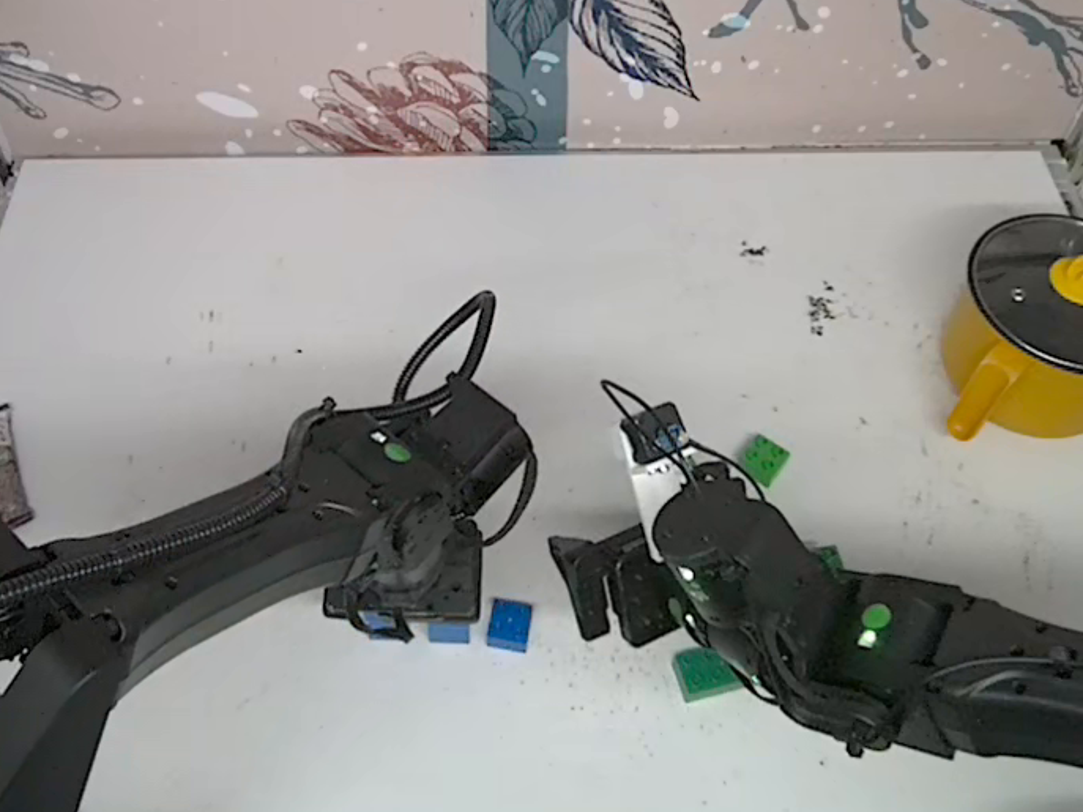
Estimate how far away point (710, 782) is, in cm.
83.4
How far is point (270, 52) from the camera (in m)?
1.174
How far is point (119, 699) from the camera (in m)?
0.495
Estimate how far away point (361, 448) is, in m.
0.638
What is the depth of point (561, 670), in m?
0.883
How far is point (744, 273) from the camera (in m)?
1.144
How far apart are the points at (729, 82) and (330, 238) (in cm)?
44.9
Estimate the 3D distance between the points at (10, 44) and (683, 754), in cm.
91.4
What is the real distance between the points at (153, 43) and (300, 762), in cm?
69.5
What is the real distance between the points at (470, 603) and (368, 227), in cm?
49.6
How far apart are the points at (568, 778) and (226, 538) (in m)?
0.429
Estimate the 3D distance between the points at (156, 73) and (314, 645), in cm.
60.7
